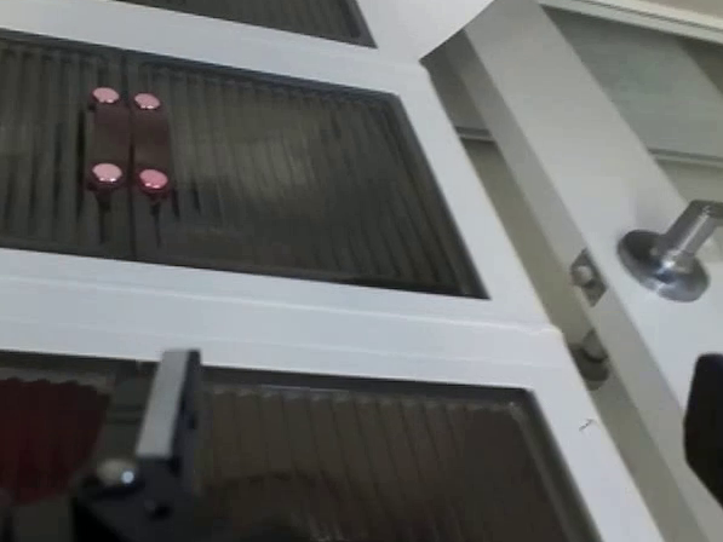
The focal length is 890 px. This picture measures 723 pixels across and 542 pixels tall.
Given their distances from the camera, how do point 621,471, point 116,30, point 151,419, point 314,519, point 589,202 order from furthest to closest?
point 589,202 > point 116,30 > point 621,471 > point 314,519 > point 151,419

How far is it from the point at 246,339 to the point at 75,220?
0.357 feet

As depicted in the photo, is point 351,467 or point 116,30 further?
point 116,30

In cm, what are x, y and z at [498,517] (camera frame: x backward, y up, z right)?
(-38.7, -10.6, 5.8)

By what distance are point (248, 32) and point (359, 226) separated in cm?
21.2

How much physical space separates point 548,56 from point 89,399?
101.7cm

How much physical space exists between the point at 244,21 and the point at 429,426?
376 mm

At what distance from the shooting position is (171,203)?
1.539 ft

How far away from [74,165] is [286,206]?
0.119 meters

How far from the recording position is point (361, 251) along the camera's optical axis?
1.606 feet

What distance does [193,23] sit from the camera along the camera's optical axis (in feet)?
2.046

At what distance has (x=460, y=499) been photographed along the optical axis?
0.386 meters

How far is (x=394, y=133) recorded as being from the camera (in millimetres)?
601

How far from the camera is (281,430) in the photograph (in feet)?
1.242

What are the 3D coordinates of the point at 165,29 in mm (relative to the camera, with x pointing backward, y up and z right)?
(-599, 165, -134)

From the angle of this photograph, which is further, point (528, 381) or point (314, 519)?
point (528, 381)

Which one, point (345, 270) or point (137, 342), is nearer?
point (137, 342)

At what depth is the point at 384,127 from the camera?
0.603 m

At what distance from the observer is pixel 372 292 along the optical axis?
45.9cm

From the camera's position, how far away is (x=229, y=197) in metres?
0.491

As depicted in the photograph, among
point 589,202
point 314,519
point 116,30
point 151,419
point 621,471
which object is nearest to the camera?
point 151,419

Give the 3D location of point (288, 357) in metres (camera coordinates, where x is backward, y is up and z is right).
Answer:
(-0.404, -0.040, -0.034)

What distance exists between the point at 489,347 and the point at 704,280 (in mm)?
529
